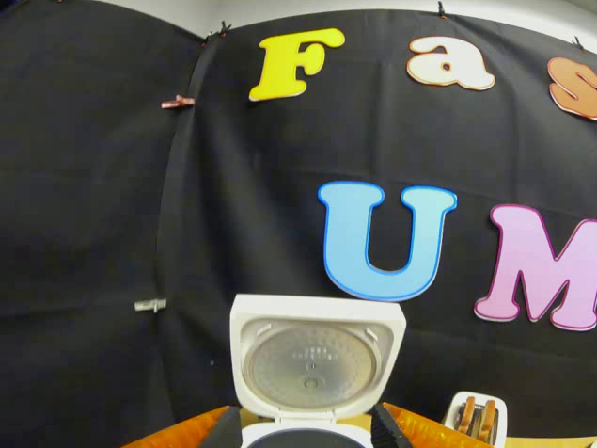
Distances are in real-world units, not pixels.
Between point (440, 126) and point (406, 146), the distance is 10.7 cm.
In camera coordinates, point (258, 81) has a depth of 84.4 cm.
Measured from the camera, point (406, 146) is 66.4 cm away.
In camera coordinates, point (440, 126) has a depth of 63.5 cm.
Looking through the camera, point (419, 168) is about 64.9 cm away.
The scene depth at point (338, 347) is 37.4 cm.
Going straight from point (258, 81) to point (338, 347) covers 86.5 cm.
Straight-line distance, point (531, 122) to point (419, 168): 34.1 cm.
